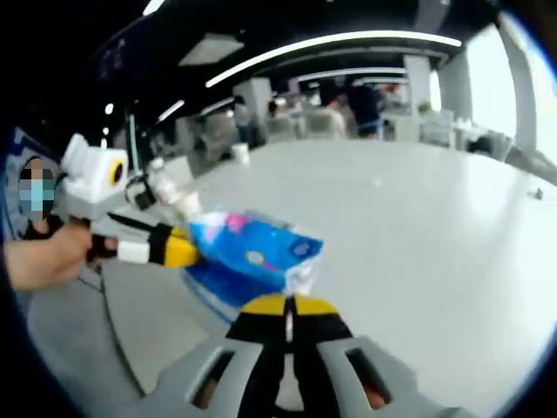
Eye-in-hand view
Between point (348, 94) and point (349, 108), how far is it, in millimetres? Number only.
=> 222
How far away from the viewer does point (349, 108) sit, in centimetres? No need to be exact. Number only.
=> 225
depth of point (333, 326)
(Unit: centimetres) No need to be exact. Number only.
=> 7
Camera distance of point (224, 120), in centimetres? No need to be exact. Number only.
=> 392
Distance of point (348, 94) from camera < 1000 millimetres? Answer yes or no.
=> no
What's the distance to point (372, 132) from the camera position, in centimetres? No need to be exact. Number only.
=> 219
